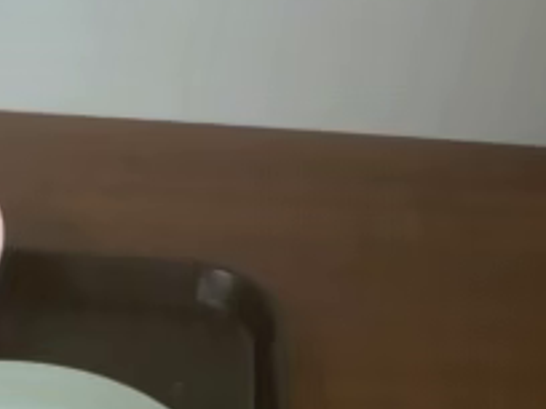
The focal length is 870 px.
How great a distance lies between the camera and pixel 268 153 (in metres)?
0.592

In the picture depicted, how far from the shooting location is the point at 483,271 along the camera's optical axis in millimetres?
478

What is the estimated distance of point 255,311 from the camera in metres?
0.416

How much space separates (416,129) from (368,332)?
0.258m

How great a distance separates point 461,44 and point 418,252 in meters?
0.192

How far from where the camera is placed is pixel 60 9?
59.0 centimetres

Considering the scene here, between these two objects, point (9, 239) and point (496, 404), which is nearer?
point (496, 404)

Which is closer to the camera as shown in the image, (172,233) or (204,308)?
(204,308)

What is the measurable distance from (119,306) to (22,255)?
2.25 inches

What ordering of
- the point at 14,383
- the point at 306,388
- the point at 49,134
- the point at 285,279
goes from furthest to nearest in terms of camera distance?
the point at 49,134, the point at 285,279, the point at 306,388, the point at 14,383

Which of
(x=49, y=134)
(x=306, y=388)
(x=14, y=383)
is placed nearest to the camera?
(x=14, y=383)

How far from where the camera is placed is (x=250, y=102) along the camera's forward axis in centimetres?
62.8

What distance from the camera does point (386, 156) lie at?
603 millimetres

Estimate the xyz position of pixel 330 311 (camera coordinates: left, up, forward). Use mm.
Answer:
(-28, -53, 434)

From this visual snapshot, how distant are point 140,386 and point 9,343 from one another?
66 millimetres

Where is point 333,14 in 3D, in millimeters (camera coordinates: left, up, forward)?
(-40, 130, 601)

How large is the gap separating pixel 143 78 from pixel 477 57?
236 mm

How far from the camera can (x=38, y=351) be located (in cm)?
38.1

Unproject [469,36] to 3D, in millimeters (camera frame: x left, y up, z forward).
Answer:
(-135, 117, 612)

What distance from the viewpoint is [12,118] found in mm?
607

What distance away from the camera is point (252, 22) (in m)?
0.601

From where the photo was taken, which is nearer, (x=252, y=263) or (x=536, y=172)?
(x=252, y=263)

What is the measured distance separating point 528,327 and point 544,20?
0.860 feet
